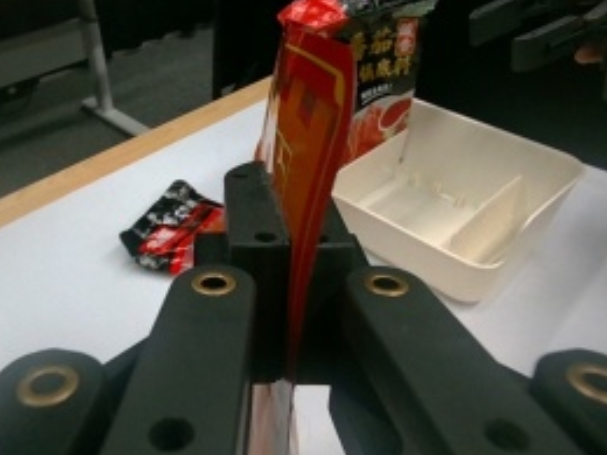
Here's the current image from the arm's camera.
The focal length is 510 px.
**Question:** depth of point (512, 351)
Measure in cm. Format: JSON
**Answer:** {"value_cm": 41.1}

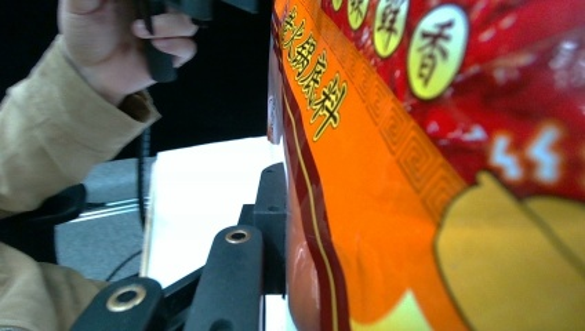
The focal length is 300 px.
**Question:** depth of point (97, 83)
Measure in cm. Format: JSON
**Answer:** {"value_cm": 27.4}

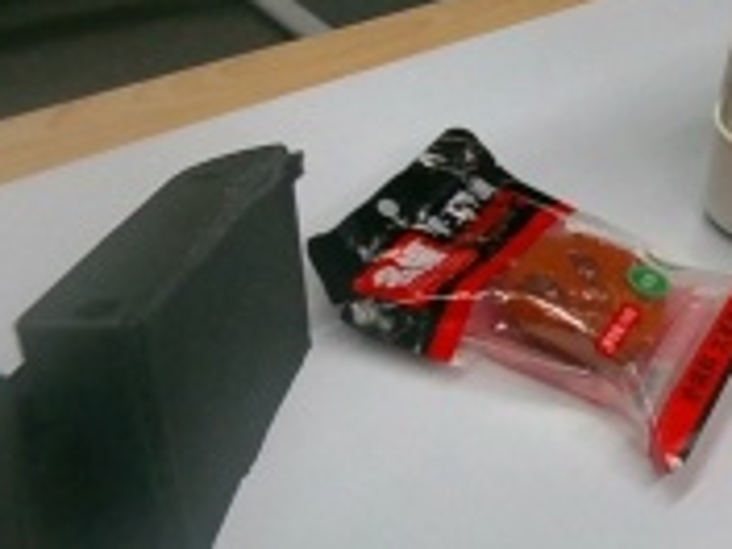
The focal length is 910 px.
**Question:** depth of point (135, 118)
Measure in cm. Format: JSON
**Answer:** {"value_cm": 45.9}

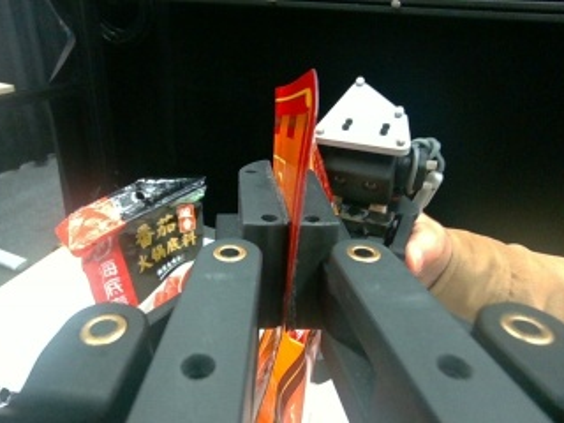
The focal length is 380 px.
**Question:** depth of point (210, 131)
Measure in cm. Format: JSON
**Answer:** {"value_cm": 127.0}

